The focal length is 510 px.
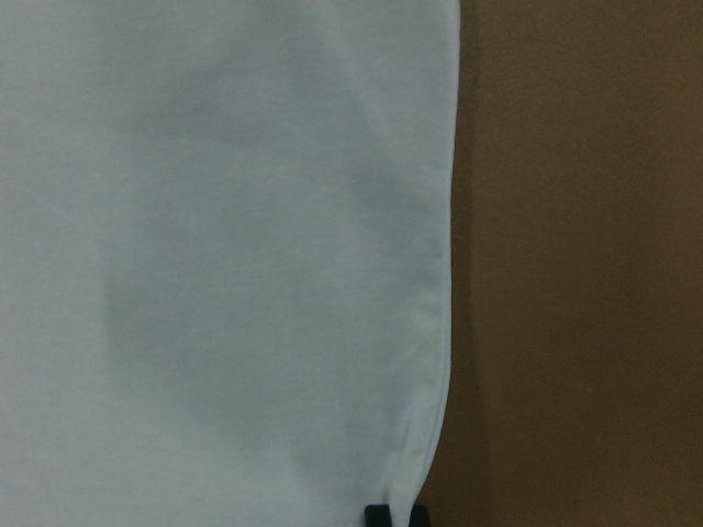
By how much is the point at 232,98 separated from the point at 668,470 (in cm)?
17.2

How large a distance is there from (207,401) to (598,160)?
0.137 metres

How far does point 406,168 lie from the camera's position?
0.493ft

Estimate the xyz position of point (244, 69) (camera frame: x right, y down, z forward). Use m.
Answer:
(-0.032, -0.058, 0.152)

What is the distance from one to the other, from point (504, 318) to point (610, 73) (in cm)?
7.8

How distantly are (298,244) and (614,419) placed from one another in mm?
108

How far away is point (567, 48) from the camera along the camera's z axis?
147 mm

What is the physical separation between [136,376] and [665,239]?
0.164 metres

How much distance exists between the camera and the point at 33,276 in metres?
0.158

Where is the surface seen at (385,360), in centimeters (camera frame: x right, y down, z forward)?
(1.0, 3.0, 15.4)

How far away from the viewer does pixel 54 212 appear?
6.16 inches

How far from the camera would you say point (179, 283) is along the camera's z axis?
156 millimetres

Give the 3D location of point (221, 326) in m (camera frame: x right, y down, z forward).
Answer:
(-0.040, 0.020, 0.156)

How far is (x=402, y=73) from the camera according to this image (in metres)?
0.149

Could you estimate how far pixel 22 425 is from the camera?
0.160 m

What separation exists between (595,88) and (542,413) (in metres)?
0.097

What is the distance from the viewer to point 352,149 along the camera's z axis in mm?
151

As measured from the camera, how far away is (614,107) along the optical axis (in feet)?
0.483
